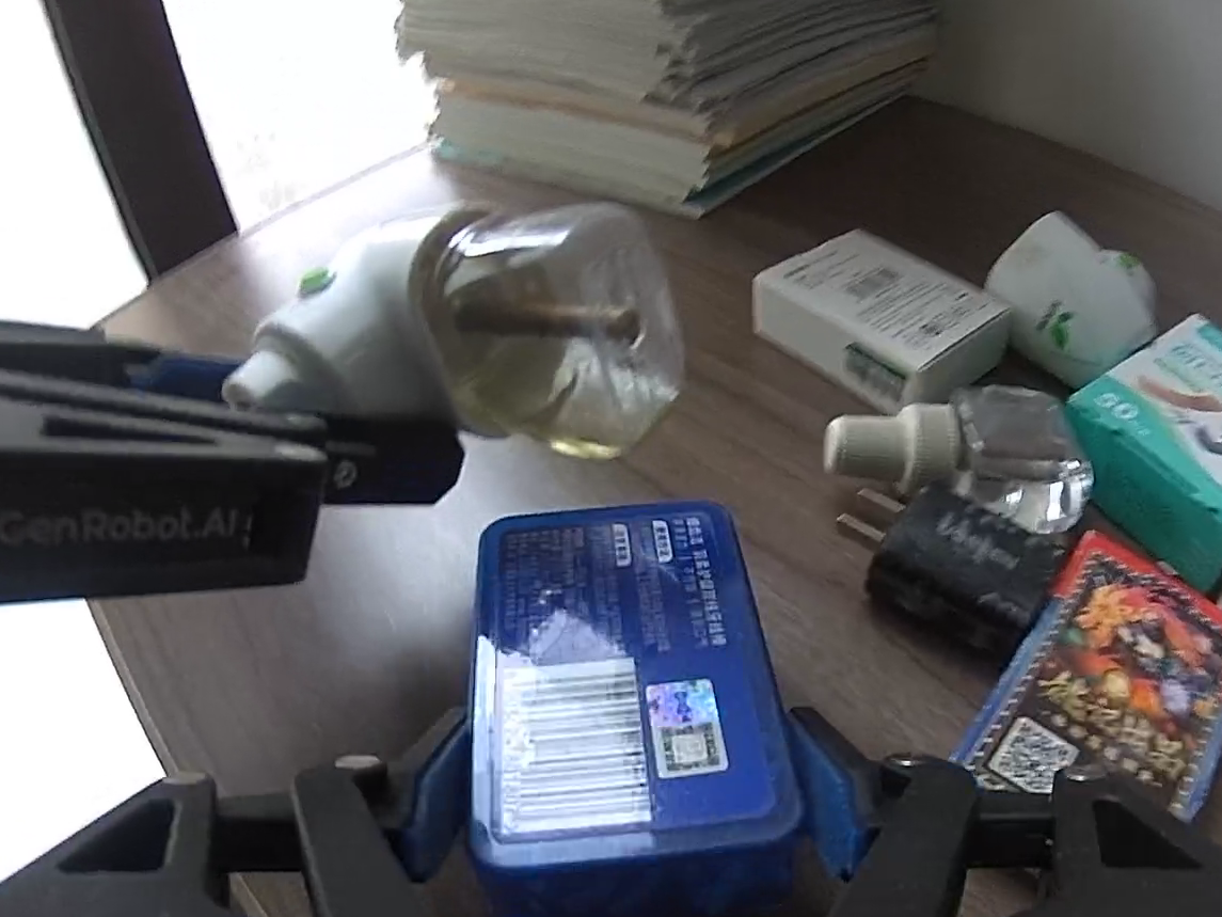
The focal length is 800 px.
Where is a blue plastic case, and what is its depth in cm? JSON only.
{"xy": [637, 795], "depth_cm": 11.4}
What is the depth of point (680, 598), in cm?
14.3
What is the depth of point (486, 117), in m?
0.41
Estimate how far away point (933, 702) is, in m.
0.18
